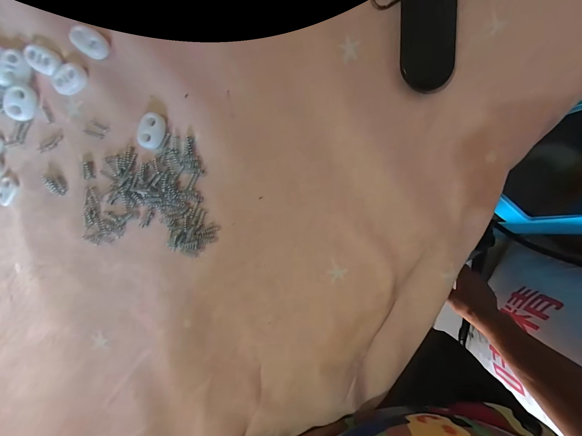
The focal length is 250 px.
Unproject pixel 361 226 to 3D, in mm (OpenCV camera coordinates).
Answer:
(45, 5, 163)

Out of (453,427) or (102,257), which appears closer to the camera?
(453,427)

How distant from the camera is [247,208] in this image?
0.165 metres

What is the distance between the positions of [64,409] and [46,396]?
0.015 m

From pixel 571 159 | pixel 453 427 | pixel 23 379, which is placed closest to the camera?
pixel 453 427

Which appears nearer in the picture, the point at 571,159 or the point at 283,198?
the point at 283,198

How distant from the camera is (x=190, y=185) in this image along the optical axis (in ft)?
0.541

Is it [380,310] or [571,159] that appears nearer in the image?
[380,310]

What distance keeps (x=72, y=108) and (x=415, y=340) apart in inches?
11.39

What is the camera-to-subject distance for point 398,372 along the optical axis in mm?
198

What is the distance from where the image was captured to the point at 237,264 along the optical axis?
0.166 m

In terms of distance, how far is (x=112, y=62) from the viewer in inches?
6.33

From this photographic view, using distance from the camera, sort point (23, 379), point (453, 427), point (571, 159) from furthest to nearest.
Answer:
point (571, 159) → point (23, 379) → point (453, 427)

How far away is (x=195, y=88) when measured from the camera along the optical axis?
16.0 centimetres

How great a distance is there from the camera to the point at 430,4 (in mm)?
146

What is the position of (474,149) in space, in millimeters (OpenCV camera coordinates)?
(112, -42, 155)

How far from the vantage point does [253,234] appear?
6.55 inches

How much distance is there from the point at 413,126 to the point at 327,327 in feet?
0.457

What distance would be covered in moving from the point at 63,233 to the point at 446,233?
10.04 inches

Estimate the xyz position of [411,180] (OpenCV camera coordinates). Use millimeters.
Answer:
(75, -23, 157)

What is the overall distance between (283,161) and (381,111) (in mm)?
68

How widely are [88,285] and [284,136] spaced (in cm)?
16.6

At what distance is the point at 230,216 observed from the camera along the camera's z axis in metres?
0.165
